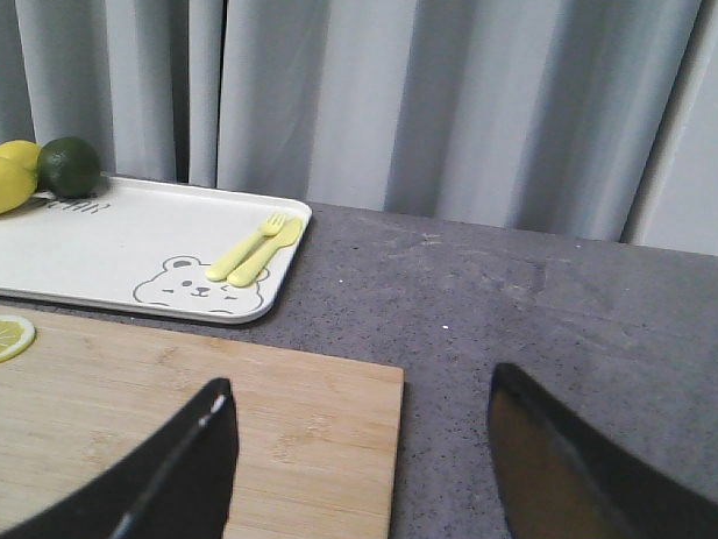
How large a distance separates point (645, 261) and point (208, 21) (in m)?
0.58

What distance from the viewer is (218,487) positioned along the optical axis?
0.317 ft

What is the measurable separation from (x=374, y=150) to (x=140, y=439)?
0.48 meters

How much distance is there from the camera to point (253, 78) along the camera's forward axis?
0.69 metres

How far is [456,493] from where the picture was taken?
35.9 centimetres

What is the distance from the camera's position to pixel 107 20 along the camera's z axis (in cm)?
69.0

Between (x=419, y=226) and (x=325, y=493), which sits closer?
(x=325, y=493)

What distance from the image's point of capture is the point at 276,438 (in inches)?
14.24

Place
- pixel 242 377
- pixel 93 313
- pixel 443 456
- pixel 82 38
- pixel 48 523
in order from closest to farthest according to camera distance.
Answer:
pixel 48 523, pixel 443 456, pixel 242 377, pixel 93 313, pixel 82 38

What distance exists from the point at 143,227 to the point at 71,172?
10.6 centimetres

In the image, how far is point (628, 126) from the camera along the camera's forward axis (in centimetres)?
68.7

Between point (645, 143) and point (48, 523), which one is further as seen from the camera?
point (645, 143)

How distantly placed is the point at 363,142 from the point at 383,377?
39.1 cm

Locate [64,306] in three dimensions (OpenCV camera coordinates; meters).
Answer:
(-0.248, 0.031, 0.487)

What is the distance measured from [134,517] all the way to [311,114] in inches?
28.49

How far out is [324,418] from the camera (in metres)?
0.38

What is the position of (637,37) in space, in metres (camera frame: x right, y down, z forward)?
(0.317, -0.264, 0.654)

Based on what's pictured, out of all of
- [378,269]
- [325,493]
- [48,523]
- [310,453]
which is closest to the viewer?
[48,523]

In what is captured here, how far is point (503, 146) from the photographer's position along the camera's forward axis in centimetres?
71.2

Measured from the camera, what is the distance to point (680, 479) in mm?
386

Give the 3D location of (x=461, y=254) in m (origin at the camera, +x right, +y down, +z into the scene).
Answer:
(0.116, -0.017, 0.651)

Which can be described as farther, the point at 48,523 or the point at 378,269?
the point at 378,269

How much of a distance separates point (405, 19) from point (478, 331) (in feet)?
1.19
